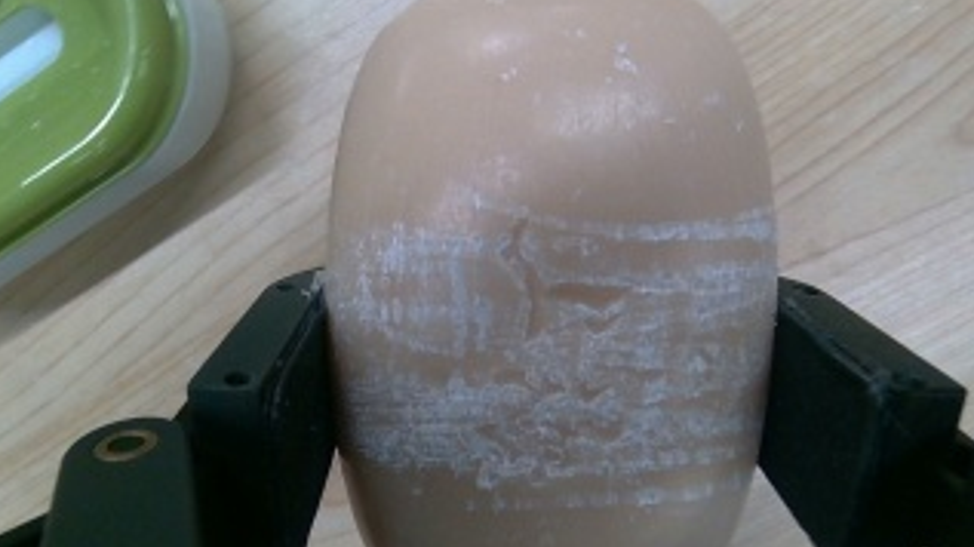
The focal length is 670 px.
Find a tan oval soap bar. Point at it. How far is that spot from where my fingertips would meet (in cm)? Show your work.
Where the fingertips would meet: pixel (527, 351), depth ≈ 11.4 cm
Tan oval soap bar: pixel (554, 271), depth ≈ 6.3 cm
Ahead = object depth - fingertip depth = 6.3 - 11.4 = -5.1 cm
Right of the fingertips ≈ -0.2 cm
Down from the fingertips ≈ -1.1 cm
Straight-line distance = √(ahead² + right² + down²) = √((-5.1)² + (-0.2)² + (-1.1)²) = 5.2 cm
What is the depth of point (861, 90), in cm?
12.4
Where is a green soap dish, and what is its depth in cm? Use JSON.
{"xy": [23, 56], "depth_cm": 11.9}
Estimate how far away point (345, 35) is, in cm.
12.3
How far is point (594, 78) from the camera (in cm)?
6.2
